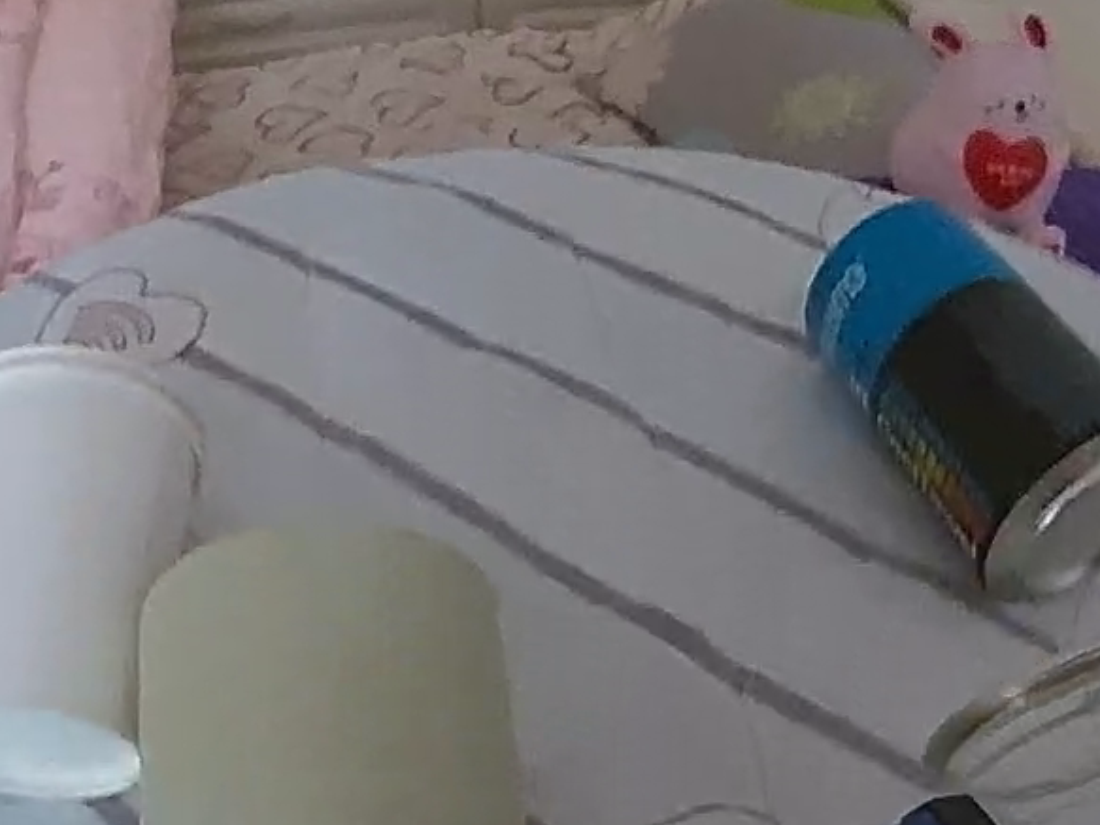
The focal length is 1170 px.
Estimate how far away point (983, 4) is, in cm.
119.2
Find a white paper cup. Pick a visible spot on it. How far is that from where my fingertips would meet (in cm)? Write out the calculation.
Where the fingertips would meet: at (396, 774), depth ≈ 13.1 cm
White paper cup: at (61, 452), depth ≈ 25.8 cm
Forward = object depth − fingertip depth = 25.8 − 13.1 = 12.7 cm
Right of the fingertips ≈ -7.7 cm
Down from the fingertips ≈ -3.9 cm
Distance = √(forward² + right² + down²) = √(12.7² + (-7.7)² + (-3.9)²) = 15.4 cm
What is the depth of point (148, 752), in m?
0.211
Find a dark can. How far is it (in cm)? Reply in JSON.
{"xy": [1004, 418], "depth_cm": 26.5}
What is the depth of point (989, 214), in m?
0.626
